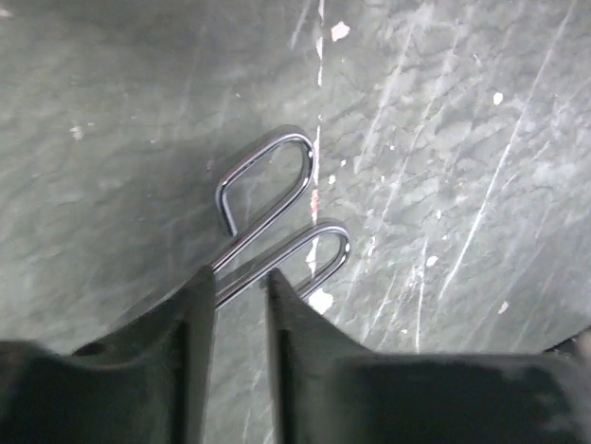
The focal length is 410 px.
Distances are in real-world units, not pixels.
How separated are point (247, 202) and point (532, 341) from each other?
0.313 m

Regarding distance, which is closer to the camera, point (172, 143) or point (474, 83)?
point (172, 143)

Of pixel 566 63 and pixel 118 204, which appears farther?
pixel 566 63

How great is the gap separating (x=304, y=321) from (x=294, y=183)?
0.090m

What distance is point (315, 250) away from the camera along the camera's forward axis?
0.638ft

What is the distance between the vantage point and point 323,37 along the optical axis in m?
0.160

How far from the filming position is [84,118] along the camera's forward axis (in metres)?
0.123

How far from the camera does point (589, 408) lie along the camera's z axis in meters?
0.033

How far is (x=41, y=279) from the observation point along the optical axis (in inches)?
5.15

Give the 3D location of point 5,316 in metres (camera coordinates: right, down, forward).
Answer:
(-0.098, 0.032, 0.128)

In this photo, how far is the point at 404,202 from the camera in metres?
0.216

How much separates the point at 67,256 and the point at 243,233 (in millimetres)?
67

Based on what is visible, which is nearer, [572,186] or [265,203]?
[265,203]

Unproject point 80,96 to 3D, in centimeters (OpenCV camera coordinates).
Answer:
(-6.6, -3.9, 12.0)

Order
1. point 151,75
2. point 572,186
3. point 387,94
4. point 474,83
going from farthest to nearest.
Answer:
point 572,186
point 474,83
point 387,94
point 151,75

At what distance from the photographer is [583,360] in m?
0.421

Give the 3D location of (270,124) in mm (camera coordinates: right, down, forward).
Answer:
(-10, -38, 159)

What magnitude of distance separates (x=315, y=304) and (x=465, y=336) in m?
0.148

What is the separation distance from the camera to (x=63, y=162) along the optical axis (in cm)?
12.3

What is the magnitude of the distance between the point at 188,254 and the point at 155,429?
96 millimetres

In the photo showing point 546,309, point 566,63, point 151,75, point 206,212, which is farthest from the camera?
point 546,309

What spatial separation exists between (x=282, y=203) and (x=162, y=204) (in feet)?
0.170

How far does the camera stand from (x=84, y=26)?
0.115 metres
